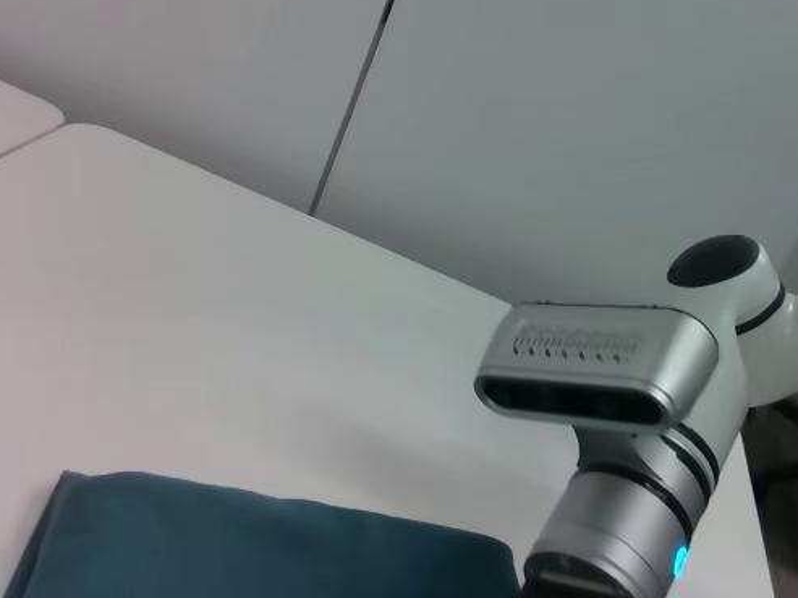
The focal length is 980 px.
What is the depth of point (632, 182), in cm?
83.0
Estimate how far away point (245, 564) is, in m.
0.464
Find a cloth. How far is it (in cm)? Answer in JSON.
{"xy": [117, 533], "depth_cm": 45.3}
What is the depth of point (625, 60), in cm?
79.1
